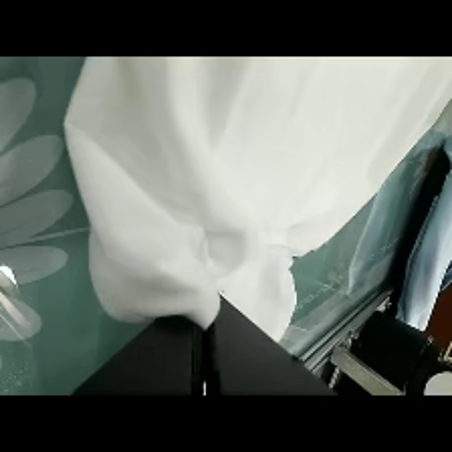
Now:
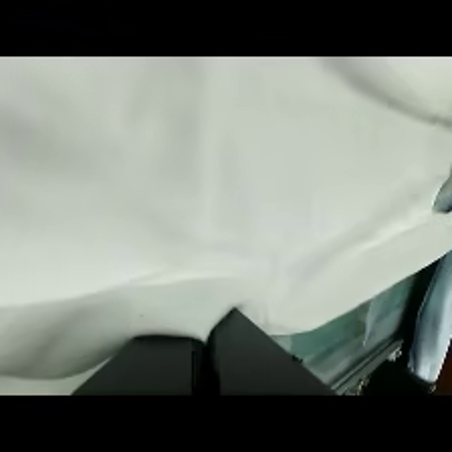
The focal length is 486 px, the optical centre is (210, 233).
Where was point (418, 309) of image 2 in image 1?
[408, 257]
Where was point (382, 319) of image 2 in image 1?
[372, 266]
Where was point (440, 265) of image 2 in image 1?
[435, 204]
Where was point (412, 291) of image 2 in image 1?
[403, 234]
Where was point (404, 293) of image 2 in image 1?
[395, 236]
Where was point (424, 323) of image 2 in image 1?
[415, 271]
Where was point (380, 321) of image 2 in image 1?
[370, 268]
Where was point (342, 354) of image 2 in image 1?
[329, 305]
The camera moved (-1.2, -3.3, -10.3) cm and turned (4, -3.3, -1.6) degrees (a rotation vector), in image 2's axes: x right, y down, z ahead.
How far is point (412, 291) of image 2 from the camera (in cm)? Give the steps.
Same point in image 1: (403, 234)
Lens distortion: small
With the camera's turn undone = (403, 234) rotated by (-4, 3.3, 1.6) degrees = (436, 274)
Parallax in x = 436 - 412 = 24 px
Pixels from centre = 436 - 210 = 226 px
Depth = (focal length × move right - pixels from centre × move ahead) / parallax = (486 × (-1.2) - 226 × (-10.3)) / 24 = (-583.2 - (-2327.8)) / 24 = 1744.6 / 24 = 72.7 cm
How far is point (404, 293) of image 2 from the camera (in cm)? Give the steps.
Same point in image 1: (395, 236)
Lens distortion: small
With the camera's turn undone = (395, 236) rotated by (-4, 3.3, 1.6) degrees = (428, 276)
Parallax in x = 428 - 404 = 24 px
Pixels from centre = 428 - 210 = 218 px
Depth = (focal length × move right - pixels from centre × move ahead) / parallax = (486 × (-1.2) - 218 × (-10.3)) / 24 = (-583.2 - (-2245.4)) / 24 = 1662.2 / 24 = 69.3 cm
